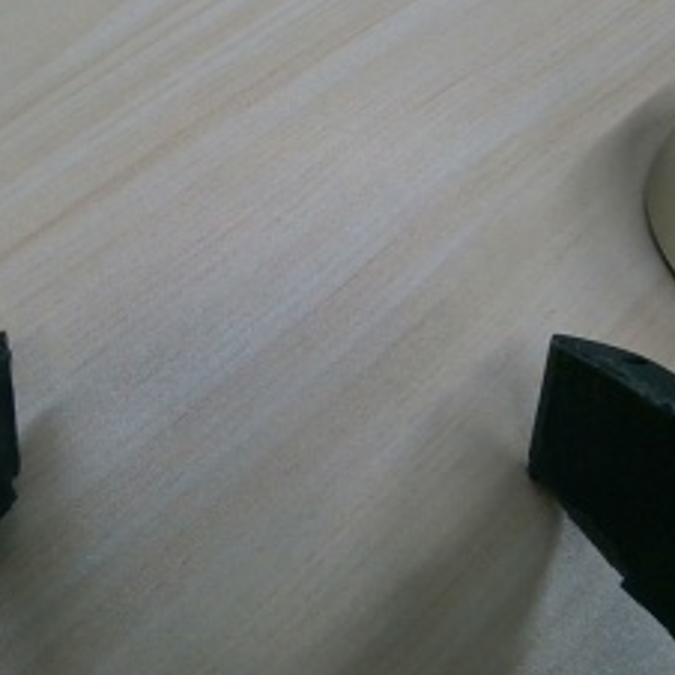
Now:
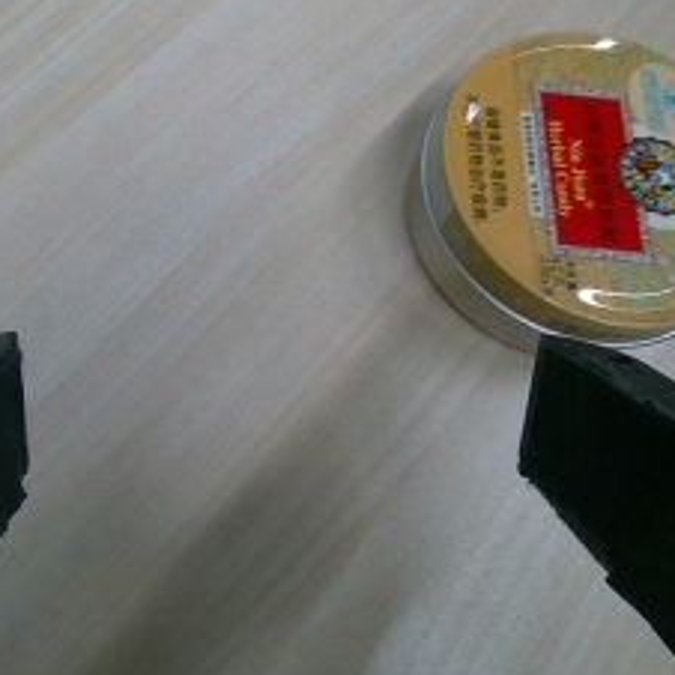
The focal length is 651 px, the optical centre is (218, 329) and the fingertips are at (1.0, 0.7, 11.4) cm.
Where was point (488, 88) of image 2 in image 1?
out of view
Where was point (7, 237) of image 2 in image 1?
[175, 213]
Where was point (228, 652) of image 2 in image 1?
out of view
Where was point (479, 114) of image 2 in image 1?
out of view
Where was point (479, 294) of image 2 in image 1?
out of view
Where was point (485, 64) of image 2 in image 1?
out of view
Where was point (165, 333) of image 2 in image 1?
[359, 328]
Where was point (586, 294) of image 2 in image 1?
out of view
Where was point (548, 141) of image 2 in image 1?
out of view
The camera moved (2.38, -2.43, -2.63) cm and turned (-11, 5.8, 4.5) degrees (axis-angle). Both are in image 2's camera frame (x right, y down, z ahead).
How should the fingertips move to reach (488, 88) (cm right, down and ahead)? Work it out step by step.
Same point in image 1: out of view, so can't triangulate
Depth ≈ 13.7 cm
Right of the camera = (x - centre x) · depth / focal length = (488 - 218) · 13.7 / 651 = 5.7 cm
Down from the camera = (y - centre y) · depth / focal length = (88 - 329) · 13.7 / 651 = -5.1 cm
Offset = (right, down, depth) - fingertips = (5.7, -5.1, 13.7) - (1.0, 0.7, 11.4) = (4.7, -5.8, 2.3) cm
Is that point where the fingertips would close? no
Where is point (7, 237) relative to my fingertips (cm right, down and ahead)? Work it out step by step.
Same point in image 1: (175, 213)
Lens distortion: small
With the camera's turn undone = (175, 213) rotated by (11, -5.8, -4.5) degrees = (89, 82)
Disparity in y = 82 - 237 = -155 px
Pixels from centre = 82 - 329 = -247 px
Depth = (focal length · move down - pixels from centre · move ahead) / disparity = (651 · (-2.43) - (-247) · (-2.63)) / (-155) = (-1581.93 - 649.61) / (-155) = -2231.54 / (-155) = 14.4 cm
Right of the camera = (x - centre x) · depth / focal length = (7 - 218) · 14.4 / 651 = -4.7 cm
Down from the camera = (y - centre y) · depth / focal length = (237 - 329) · 14.4 / 651 = -2.0 cm
Offset = (right, down, depth) - fingertips = (-4.7, -2.0, 14.4) - (1.0, 0.7, 11.4) = (-5.7, -2.7, 3.0) cm
Is that point where the fingertips would close? no
